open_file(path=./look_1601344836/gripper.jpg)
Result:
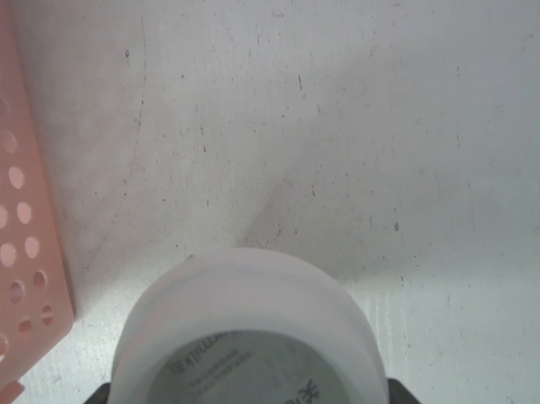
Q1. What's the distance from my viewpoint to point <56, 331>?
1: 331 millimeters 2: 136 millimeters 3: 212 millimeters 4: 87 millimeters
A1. 2

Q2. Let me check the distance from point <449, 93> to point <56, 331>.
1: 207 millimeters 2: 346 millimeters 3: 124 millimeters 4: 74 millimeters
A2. 1

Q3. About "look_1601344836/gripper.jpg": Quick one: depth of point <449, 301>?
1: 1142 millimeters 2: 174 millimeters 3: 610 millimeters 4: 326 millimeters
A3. 2

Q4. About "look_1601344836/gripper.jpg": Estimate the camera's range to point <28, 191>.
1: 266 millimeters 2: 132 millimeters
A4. 2

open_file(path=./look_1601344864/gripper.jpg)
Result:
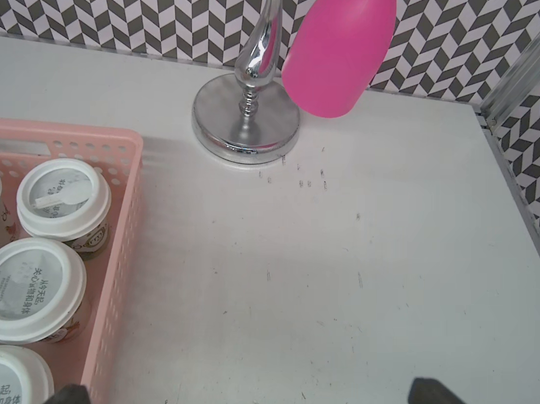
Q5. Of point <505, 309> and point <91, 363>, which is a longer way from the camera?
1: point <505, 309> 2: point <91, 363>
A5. 1

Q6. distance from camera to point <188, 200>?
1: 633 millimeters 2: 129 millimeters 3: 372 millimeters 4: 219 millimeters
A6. 3

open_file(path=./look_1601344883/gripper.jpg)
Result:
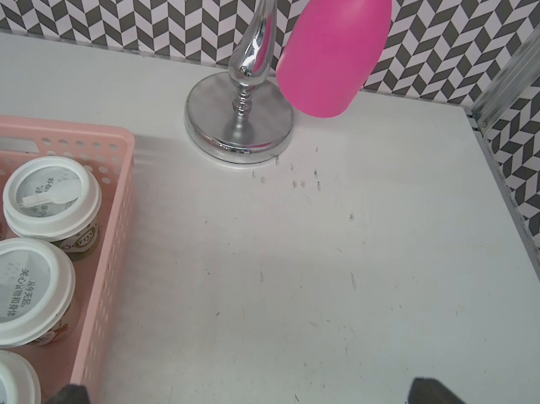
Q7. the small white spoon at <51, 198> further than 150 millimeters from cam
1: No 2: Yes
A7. 2

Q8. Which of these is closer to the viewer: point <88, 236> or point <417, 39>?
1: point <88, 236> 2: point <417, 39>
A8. 1

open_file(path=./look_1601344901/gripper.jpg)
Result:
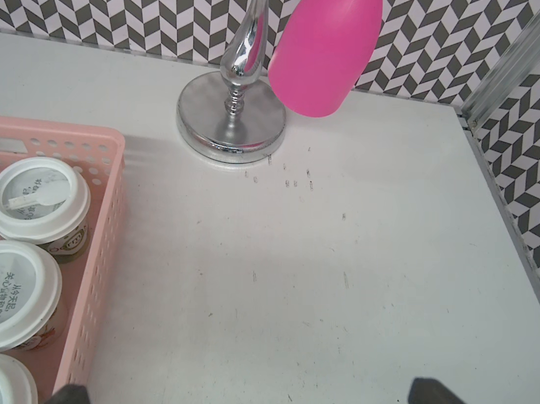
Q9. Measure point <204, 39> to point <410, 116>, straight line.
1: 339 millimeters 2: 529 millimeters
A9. 1

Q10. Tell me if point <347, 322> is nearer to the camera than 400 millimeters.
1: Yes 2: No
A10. 1

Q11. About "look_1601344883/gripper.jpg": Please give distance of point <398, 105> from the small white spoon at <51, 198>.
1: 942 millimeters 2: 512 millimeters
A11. 2

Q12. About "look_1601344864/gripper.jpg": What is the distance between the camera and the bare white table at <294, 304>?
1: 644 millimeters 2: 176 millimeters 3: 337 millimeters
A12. 3

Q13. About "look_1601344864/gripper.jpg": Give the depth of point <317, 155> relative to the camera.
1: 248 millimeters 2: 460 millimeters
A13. 2

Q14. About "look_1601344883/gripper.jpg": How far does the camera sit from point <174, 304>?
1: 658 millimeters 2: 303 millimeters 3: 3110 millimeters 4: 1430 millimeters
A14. 2

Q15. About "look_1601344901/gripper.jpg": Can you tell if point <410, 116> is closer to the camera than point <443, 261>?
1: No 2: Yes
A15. 1

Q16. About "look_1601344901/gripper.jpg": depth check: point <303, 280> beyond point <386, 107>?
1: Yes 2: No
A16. 2

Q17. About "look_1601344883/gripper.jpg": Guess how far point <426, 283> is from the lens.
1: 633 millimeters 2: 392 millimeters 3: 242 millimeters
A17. 2

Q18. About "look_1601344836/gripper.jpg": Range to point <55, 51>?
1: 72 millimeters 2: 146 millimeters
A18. 2

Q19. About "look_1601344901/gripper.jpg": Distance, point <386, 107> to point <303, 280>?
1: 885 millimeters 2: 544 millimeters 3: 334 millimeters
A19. 3

